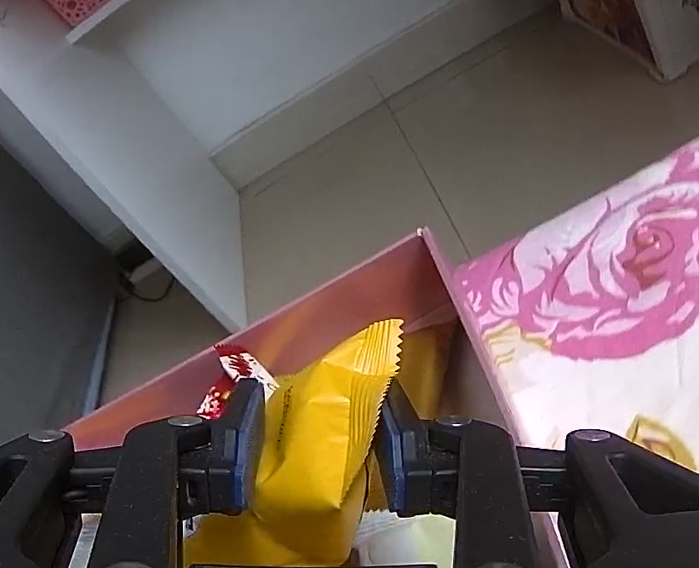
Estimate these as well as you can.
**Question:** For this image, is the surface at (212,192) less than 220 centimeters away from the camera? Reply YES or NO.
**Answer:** YES.

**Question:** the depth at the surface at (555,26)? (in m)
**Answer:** Estimated at 1.008 meters.

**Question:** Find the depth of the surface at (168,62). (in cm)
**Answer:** Roughly 101.9 centimeters.

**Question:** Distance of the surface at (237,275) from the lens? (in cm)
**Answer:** 97.8 centimeters from the camera.

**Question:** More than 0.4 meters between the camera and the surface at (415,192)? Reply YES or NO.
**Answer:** YES.

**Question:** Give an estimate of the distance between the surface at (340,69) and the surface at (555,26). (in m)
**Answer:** Approximately 0.395 meters.

